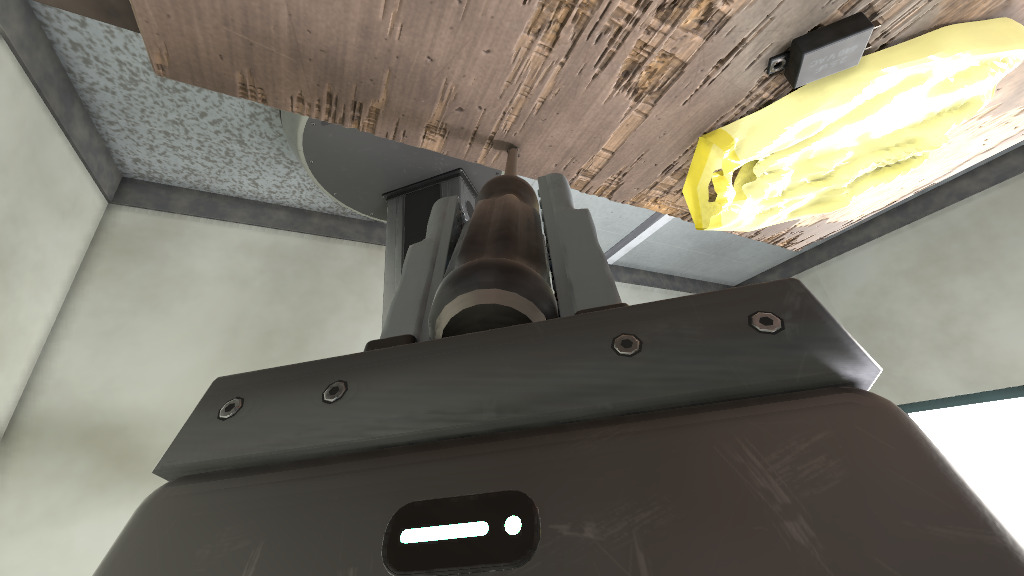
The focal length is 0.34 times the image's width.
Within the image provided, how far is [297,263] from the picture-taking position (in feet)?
4.26

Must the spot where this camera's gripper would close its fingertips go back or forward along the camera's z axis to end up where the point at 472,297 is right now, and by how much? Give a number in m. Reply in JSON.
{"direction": "back", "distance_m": 0.073}

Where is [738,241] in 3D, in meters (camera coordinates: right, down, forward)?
(1.167, -0.239, 1.953)

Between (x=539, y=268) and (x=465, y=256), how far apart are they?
1.8 centimetres

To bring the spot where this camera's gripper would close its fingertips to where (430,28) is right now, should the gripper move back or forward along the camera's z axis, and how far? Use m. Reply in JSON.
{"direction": "forward", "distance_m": 0.061}

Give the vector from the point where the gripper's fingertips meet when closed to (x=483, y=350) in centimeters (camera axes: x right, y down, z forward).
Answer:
(-0.2, 4.2, -8.4)

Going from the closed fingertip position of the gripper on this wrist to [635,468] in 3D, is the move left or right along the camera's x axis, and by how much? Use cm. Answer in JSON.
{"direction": "right", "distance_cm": 1.8}

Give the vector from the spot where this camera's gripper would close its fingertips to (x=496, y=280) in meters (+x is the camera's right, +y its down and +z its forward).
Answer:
(0.000, 0.030, -0.072)

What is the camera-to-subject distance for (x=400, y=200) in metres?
0.97

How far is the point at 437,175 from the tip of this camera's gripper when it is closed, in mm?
861

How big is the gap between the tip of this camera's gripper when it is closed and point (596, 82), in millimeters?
157

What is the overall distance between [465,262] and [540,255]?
20 millimetres

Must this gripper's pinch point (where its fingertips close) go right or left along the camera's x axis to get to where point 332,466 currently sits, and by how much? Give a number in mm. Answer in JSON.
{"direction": "left", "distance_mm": 23}

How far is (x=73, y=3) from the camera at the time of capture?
0.685 ft

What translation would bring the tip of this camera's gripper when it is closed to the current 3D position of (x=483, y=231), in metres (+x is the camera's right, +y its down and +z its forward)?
(-0.004, 0.016, -0.045)

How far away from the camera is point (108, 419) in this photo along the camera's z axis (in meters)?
0.93

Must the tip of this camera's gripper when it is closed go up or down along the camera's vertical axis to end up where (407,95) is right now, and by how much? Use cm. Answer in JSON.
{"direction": "up", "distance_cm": 9.3}

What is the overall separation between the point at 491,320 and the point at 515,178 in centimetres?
9.5

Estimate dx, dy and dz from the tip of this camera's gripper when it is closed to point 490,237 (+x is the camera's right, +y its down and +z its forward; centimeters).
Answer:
(-0.2, 1.8, -5.0)

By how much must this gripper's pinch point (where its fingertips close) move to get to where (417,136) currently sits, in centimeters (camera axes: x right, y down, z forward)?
(-6.5, -7.8, 12.5)
